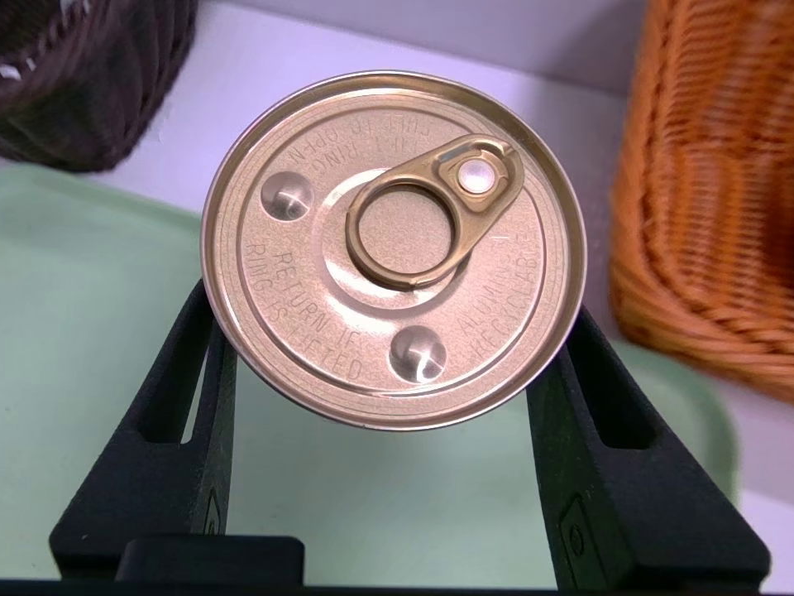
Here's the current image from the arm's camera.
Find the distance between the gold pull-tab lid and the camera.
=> About 9.7 cm
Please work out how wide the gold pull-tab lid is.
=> About 2.0 cm
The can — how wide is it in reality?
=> About 7.1 cm
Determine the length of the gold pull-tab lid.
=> About 3.6 cm
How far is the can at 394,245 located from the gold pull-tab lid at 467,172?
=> About 1.9 cm
